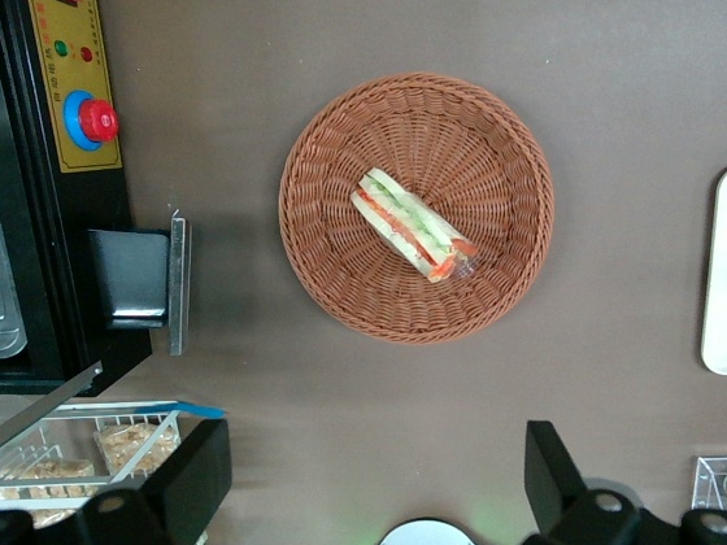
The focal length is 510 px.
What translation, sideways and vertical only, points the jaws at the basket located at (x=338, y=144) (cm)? Approximately 7.4 cm to the left and 12.0 cm up.
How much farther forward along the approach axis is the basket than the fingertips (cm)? Approx. 41.6 cm.
